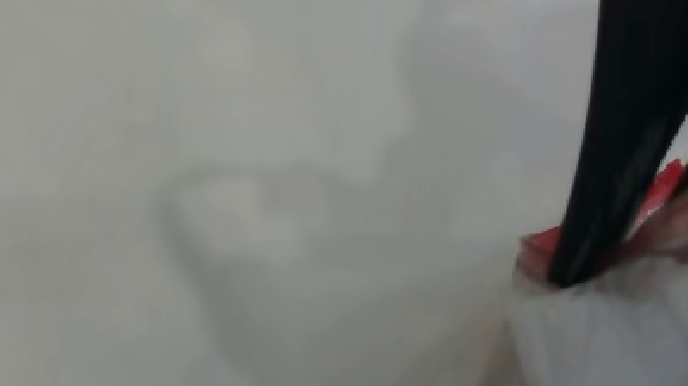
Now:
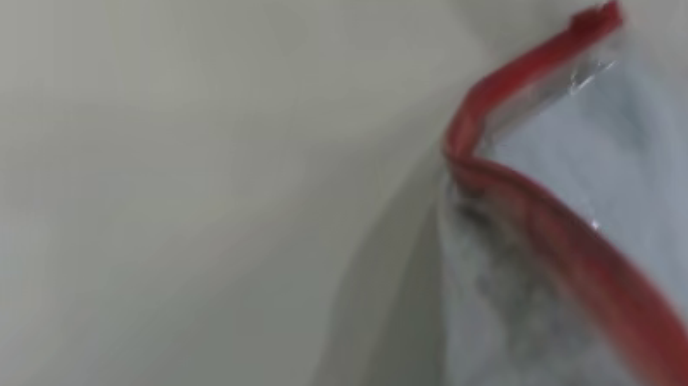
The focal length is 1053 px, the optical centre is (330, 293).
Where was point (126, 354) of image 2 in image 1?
out of view
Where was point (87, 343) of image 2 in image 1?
out of view
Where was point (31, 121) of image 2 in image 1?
out of view
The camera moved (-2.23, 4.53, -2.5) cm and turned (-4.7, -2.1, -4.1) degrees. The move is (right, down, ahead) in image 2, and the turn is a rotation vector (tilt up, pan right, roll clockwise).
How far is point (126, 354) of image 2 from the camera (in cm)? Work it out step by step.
Match in image 1: out of view, so can't triangulate
Estimated depth ~ 28.3 cm
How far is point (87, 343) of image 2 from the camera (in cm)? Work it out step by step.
Match in image 1: out of view, so can't triangulate
Estimated depth ~ 28.2 cm
